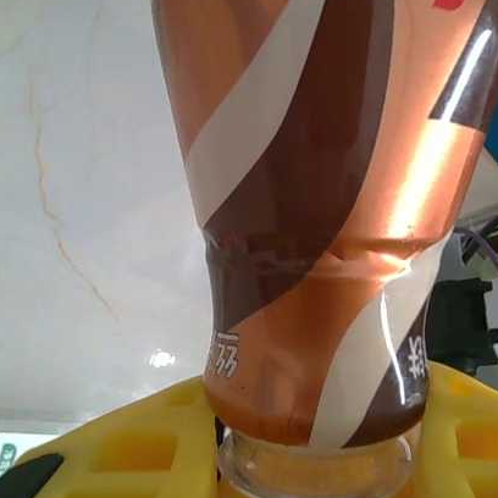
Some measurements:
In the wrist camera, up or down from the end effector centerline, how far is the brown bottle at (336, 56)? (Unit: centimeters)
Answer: 6 up
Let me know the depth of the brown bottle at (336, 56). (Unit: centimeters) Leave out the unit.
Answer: 6
